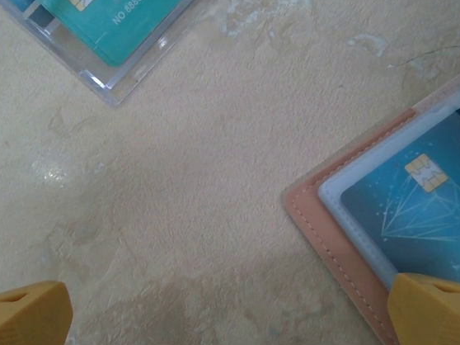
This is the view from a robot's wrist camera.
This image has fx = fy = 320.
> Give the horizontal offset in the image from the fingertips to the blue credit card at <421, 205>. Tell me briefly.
0.062 m right, approximately.
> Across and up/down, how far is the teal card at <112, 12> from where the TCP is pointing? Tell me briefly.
0.048 m left and 0.074 m up to line up with the teal card at <112, 12>.
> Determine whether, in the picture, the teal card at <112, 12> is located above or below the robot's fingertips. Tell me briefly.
In the picture, the teal card at <112, 12> is above the robot's fingertips.
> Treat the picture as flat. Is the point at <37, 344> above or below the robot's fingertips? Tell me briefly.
In the picture, the point at <37, 344> is below the robot's fingertips.
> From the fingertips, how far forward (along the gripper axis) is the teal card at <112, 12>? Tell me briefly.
0.079 m more.
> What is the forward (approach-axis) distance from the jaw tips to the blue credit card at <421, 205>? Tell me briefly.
Roughly 0.018 m.
